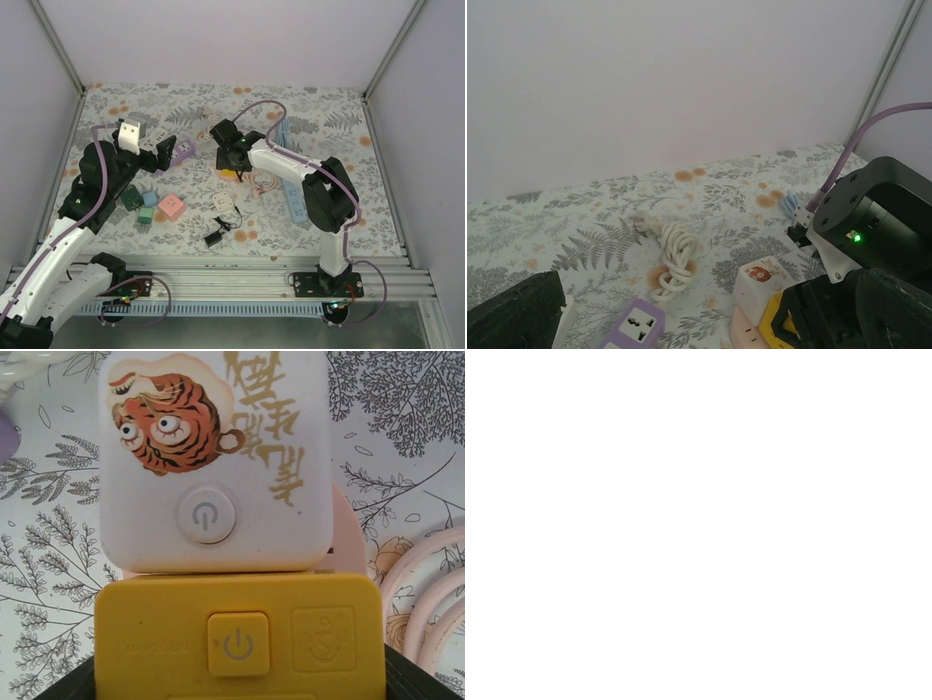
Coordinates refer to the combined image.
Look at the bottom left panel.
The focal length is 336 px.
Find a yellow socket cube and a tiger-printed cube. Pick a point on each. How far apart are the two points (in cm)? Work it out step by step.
Yellow socket cube: at (159, 639), depth ≈ 6.7 cm
Tiger-printed cube: at (211, 456), depth ≈ 7.0 cm
Difference across the image ≈ 3.9 cm
Depth difference = 7.0 − 6.7 = 0.3 cm
Straight-line distance = √(difference across the image² + depth difference²) = √(3.9² + 0.3²) = 3.9 cm
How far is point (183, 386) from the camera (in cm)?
7.1
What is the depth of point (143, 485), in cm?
7.0
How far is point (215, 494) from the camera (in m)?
0.069
